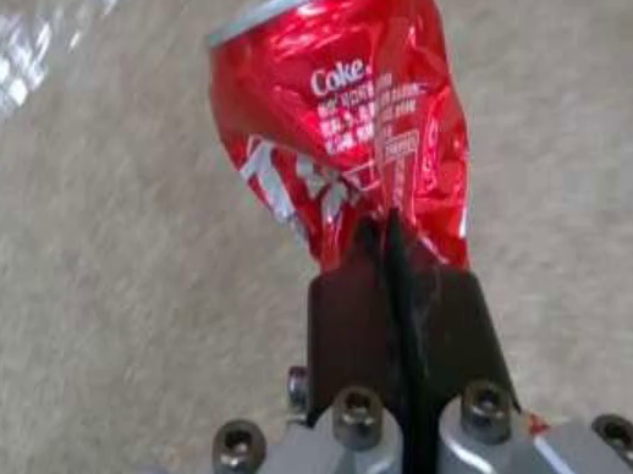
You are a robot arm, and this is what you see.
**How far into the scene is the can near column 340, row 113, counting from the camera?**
The can near column 340, row 113 lies at roughly 12.6 centimetres from the camera.

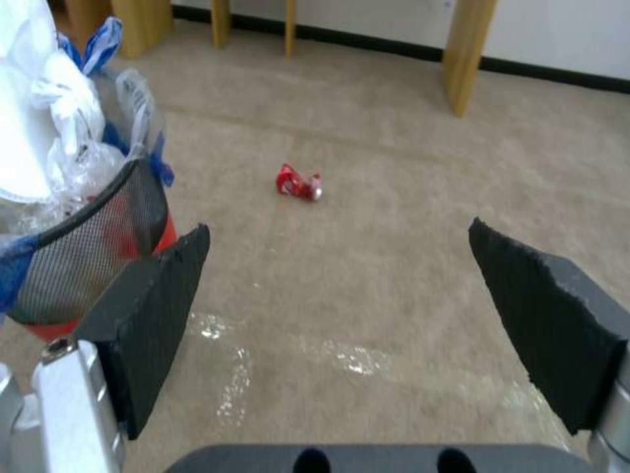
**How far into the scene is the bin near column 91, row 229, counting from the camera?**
The bin near column 91, row 229 lies at roughly 29.6 centimetres from the camera.

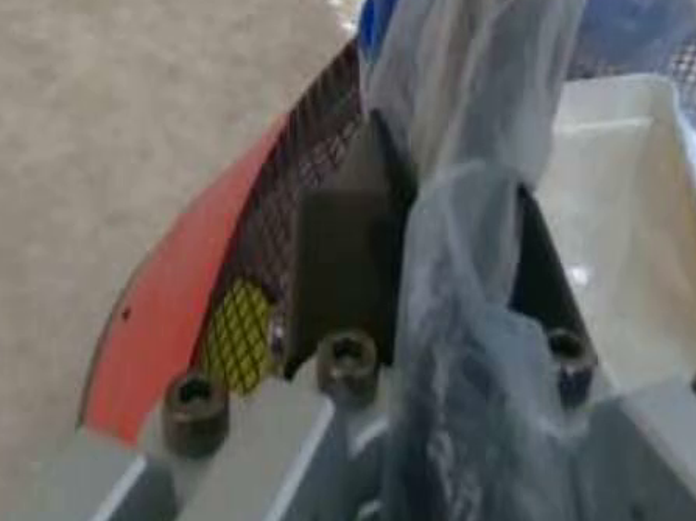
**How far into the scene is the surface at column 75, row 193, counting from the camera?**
The surface at column 75, row 193 lies at roughly 41.5 centimetres from the camera.

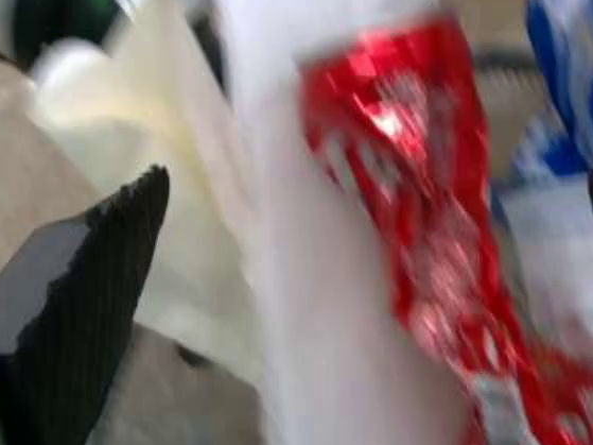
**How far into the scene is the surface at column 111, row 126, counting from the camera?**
The surface at column 111, row 126 lies at roughly 17.3 centimetres from the camera.

